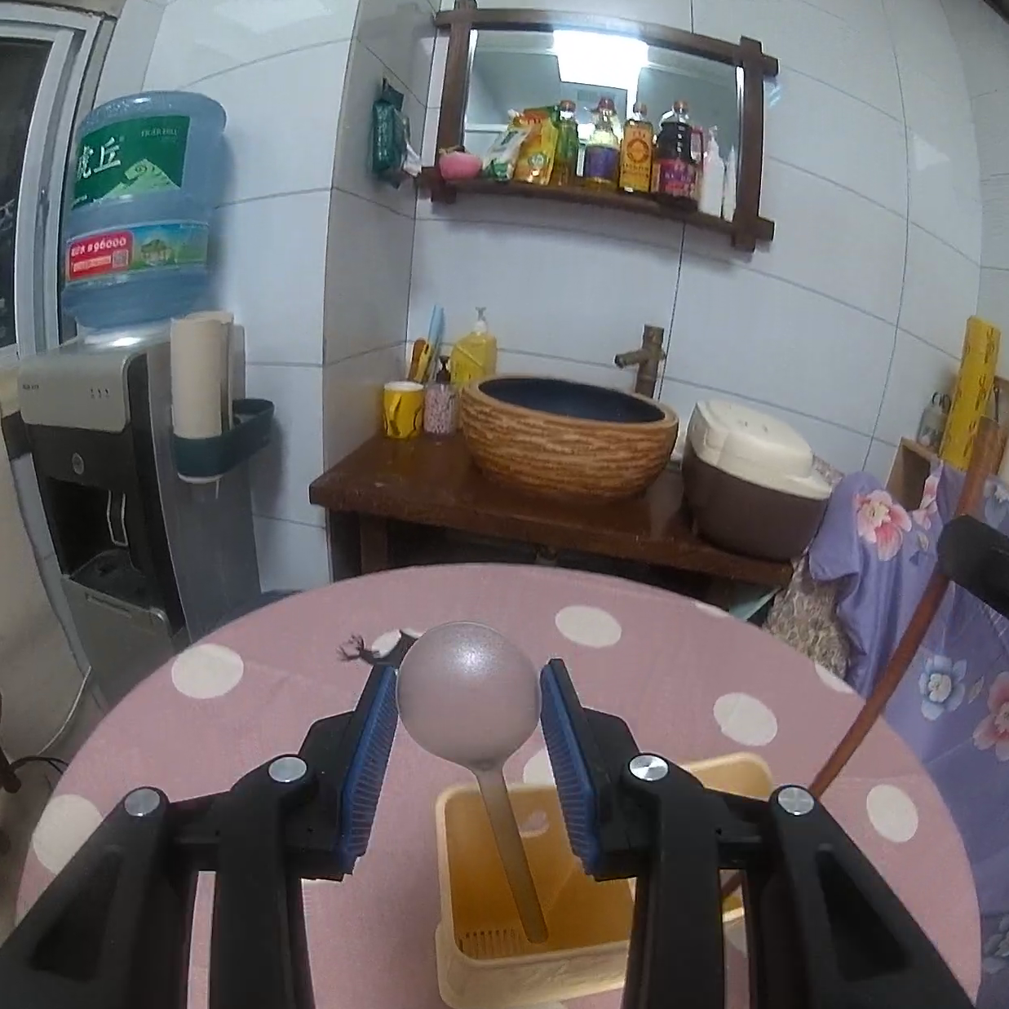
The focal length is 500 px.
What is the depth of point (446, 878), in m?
0.13
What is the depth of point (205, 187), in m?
0.54
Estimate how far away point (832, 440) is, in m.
0.97
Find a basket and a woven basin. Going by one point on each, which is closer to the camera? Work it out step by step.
Basket: at (489, 966), depth: about 11.0 cm
Woven basin: at (547, 435), depth: about 70.2 cm
Depths: 11.0 < 70.2
Answer: basket
